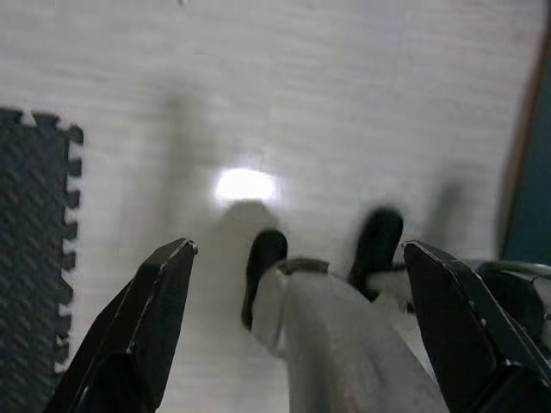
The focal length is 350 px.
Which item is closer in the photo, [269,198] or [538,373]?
[538,373]

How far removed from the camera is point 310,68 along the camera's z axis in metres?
0.62

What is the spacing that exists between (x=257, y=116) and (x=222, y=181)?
0.425 feet

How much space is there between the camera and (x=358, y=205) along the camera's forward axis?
0.65 m

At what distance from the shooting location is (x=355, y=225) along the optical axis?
65.6cm

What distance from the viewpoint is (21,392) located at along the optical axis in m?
0.58

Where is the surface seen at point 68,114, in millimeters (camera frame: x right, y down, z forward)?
(-341, -147, 569)

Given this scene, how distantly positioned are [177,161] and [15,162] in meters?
0.25

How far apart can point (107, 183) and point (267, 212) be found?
27.6cm

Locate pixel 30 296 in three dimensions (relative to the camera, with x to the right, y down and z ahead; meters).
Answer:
(-0.405, 0.150, 0.573)

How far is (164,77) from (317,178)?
0.31m

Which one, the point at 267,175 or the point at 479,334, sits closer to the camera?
the point at 479,334

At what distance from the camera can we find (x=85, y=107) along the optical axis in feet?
1.88

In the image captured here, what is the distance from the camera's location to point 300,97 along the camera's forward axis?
0.62 meters

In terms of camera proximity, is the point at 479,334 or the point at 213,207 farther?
the point at 213,207

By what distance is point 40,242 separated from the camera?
0.57 metres

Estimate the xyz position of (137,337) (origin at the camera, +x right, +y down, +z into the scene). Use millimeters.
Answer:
(-28, 27, 70)

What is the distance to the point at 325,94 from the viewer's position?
0.62 m

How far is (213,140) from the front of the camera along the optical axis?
1.997ft

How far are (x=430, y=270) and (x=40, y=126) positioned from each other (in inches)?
25.22

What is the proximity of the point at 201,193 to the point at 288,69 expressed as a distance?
0.863 feet
